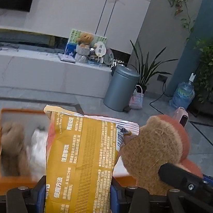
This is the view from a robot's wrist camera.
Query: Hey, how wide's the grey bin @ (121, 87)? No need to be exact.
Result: 0.23 m.
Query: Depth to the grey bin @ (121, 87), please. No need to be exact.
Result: 1.70 m.
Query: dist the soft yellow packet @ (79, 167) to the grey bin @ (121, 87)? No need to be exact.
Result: 1.67 m.
